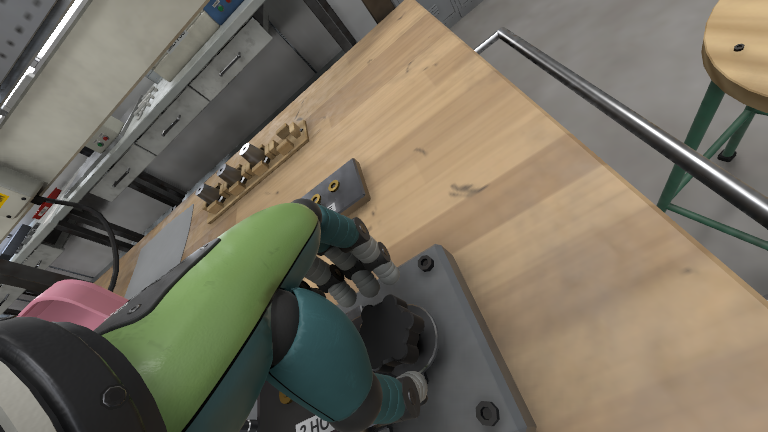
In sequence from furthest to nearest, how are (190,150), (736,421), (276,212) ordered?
1. (190,150)
2. (736,421)
3. (276,212)

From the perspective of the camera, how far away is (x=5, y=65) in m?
0.461

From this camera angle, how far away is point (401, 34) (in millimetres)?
492

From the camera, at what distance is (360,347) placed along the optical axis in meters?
0.107

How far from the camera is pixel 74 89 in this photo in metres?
0.522

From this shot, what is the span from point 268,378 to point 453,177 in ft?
0.811

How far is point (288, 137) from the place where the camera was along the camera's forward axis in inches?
21.12

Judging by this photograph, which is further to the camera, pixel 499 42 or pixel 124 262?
pixel 499 42

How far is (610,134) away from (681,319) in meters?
1.214

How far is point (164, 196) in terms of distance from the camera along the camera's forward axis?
112.72 inches

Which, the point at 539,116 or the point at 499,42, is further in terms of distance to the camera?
the point at 499,42

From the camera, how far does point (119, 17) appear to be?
18.57 inches

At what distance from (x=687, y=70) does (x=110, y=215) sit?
13.129ft

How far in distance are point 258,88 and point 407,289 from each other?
2.615m

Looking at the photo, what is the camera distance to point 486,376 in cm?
18.3

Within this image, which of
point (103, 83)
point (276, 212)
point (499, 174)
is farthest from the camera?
point (103, 83)

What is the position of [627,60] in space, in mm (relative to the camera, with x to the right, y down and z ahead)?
(939, -599, 1229)

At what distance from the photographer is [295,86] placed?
98.20 inches

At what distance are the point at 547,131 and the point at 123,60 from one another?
2.069 ft

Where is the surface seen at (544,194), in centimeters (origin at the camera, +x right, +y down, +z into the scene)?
(12.3, -1.6, 24.4)

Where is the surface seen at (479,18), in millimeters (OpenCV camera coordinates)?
(569, -1177, 1901)

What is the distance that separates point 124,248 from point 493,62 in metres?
2.758

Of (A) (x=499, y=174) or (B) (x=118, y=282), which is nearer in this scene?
(A) (x=499, y=174)
